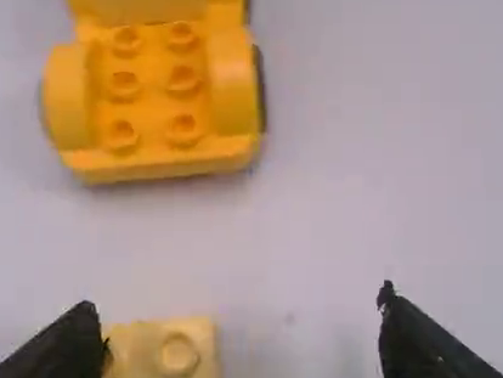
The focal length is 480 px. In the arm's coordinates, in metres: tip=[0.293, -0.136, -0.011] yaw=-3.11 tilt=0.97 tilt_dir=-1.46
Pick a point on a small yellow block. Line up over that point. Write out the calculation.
Small yellow block: at (162, 373)
Spot straight below the gripper: (253, 344)
Offset right in the picture: about -0.018 m
Offset up in the picture: about -0.008 m
Picture right, in the arm's axes = (cos(yaw), sin(yaw)) = (cos(-3.11), sin(-3.11)) = (-1.000, -0.032)
Picture up, in the arm's axes = (-sin(yaw), cos(yaw)) = (0.032, -1.000)
Move = offset right * picture right + offset up * picture up = -0.018 * (-1.000, -0.032) + (-0.008) * (0.032, -1.000) = (0.018, 0.009) m
New position = tip + move = (0.293, -0.136) + (0.018, 0.009) = (0.311, -0.127) m
Distance to move = sqrt(0.018^2 + 0.009^2) = 0.02012 m
Already lined up (within 0.02 m)? 0.02012 >= 0.02, so no
